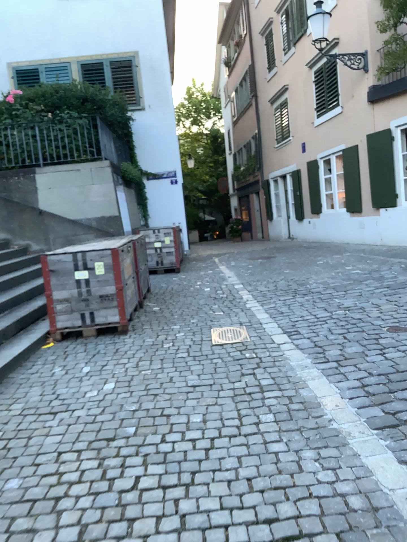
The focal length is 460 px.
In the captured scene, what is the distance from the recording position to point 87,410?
3.05 m

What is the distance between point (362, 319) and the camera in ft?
14.4

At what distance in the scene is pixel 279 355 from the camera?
3.77m

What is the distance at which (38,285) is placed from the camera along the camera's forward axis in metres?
4.92

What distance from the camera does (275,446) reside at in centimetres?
241

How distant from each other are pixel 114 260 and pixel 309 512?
344cm

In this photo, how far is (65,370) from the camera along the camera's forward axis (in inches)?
152

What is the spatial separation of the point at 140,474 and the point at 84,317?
278cm

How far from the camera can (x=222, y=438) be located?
2.55 metres

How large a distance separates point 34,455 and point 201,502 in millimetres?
1073

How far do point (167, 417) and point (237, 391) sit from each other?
1.81 feet

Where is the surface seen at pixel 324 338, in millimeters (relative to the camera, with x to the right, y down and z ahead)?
(1076, 652, 4023)

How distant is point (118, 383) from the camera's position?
3.48 metres

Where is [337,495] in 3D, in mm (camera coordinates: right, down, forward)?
(581, 997, 1968)

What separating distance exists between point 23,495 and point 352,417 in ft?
5.88

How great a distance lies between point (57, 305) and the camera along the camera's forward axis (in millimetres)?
4828

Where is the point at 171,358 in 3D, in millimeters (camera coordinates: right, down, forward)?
(-268, 807, 3959)

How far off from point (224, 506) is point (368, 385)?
1.41 meters
